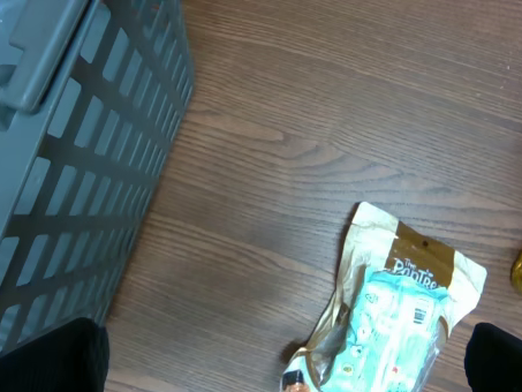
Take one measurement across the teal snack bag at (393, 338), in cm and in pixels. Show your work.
Actual size ≈ 11.0 cm
Endpoints: (326, 308), (435, 357)
Size in pixels = √((435 - 326)² + (357 - 308)²) = 120 px
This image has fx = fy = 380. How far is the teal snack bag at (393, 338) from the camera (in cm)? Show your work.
Depth = focal length · actual size / size in pixels = 380 · 11.0 / 120 = 34.8 cm
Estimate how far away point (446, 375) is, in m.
0.39
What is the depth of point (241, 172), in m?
0.40
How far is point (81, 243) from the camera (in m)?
0.24
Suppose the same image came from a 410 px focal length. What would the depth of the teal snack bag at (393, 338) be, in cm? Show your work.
Depth = focal length · actual size / size in pixels = 410 · 11.0 / 120 = 37.6 cm
